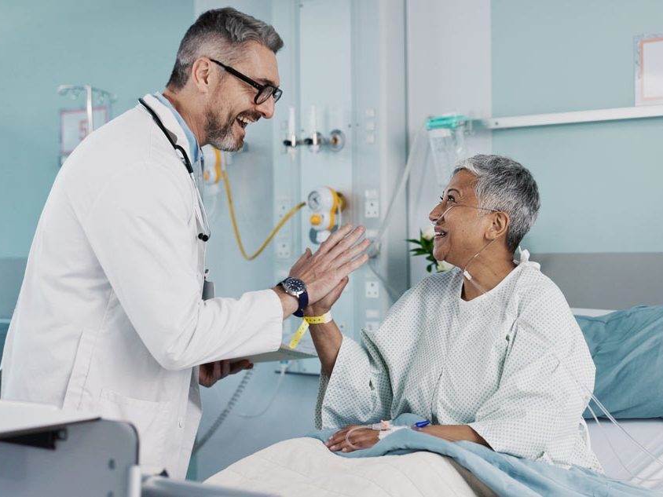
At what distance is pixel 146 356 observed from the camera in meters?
1.48

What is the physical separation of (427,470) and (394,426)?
302mm

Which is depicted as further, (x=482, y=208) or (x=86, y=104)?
(x=86, y=104)

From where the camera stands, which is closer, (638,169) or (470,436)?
(470,436)

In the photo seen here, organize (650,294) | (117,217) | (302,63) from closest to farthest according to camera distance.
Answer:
1. (117,217)
2. (650,294)
3. (302,63)

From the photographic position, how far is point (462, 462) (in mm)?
1433

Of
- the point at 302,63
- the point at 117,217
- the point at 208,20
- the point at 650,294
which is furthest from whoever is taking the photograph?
the point at 302,63

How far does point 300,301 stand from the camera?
58.1 inches

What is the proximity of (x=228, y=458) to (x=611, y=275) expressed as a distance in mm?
1701

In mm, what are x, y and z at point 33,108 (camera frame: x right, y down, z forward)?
(-1133, -532, 3076)

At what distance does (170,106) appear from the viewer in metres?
1.55

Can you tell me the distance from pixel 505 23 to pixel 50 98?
1.72 metres

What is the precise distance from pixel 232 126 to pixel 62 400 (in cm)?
61

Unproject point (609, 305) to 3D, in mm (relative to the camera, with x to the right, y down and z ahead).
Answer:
(907, 187, 2588)

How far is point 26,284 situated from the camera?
4.88 feet

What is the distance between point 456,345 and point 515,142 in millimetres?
1196

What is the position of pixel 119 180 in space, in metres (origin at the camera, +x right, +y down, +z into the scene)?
(-0.36, -0.11, 1.36)

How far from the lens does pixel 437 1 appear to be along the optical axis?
2.93m

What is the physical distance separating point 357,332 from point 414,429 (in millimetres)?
1313

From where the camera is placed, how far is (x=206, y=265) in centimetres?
325

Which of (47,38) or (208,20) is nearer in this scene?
(208,20)

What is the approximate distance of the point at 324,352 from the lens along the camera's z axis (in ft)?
6.11

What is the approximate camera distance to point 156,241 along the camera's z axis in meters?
1.32
